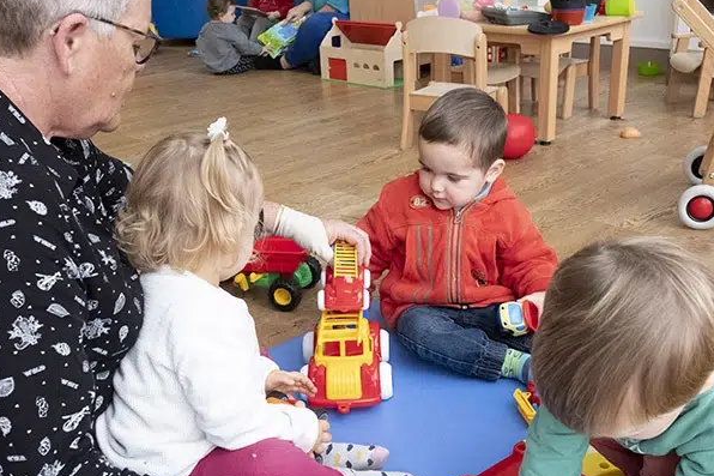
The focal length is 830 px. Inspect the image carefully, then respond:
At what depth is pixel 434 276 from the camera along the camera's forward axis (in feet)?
5.34

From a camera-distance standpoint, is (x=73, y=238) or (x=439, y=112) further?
(x=439, y=112)

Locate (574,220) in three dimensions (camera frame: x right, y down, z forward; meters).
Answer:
(0.63, -0.05, 2.41)

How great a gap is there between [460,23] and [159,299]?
90.1 inches

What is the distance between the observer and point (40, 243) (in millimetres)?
794

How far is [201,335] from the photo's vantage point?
1001 millimetres

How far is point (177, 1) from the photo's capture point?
19.5ft

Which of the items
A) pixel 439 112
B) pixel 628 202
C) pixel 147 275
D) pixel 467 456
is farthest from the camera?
pixel 628 202

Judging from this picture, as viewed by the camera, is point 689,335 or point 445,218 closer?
point 689,335

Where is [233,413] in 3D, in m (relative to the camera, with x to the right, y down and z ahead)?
(-0.15, 0.22, 1.03)

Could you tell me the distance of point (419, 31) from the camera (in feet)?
10.4

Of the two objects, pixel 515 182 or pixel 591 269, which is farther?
pixel 515 182

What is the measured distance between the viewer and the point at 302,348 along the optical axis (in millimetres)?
1650

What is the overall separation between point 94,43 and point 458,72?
3.34m

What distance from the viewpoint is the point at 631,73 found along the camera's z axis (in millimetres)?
4540

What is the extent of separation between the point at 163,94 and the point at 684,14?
2.75 m

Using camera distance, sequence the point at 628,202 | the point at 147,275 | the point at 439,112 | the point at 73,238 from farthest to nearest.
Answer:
the point at 628,202, the point at 439,112, the point at 147,275, the point at 73,238

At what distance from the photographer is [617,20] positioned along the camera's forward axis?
11.3 feet

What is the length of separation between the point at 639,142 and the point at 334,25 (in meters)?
2.06

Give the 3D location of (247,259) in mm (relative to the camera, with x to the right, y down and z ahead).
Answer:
(-149, 30, 1134)

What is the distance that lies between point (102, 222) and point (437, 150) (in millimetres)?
705

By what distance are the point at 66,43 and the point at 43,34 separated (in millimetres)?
22

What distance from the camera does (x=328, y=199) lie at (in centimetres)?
268
